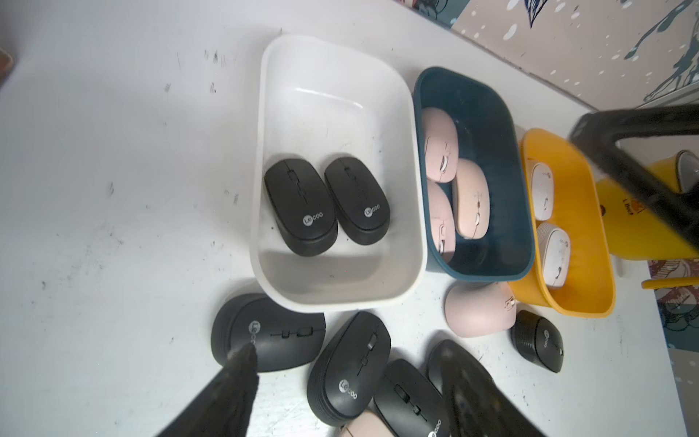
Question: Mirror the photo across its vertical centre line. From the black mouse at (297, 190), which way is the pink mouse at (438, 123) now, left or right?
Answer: left

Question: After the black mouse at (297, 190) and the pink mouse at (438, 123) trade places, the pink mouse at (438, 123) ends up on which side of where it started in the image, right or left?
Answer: left

